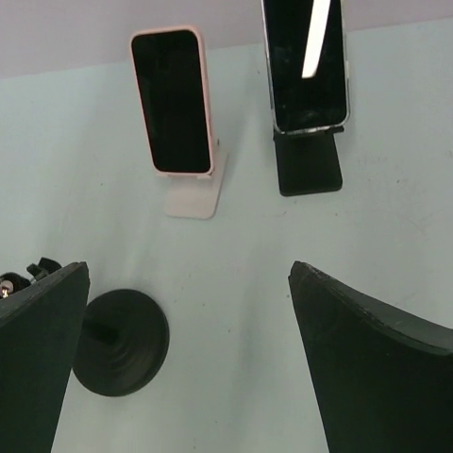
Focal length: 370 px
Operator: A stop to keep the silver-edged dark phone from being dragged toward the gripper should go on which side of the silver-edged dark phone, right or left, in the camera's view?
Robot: left
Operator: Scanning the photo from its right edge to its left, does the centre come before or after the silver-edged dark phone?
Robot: after
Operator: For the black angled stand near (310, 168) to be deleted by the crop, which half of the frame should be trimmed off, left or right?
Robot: right
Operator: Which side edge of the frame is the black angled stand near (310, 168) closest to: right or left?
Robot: right
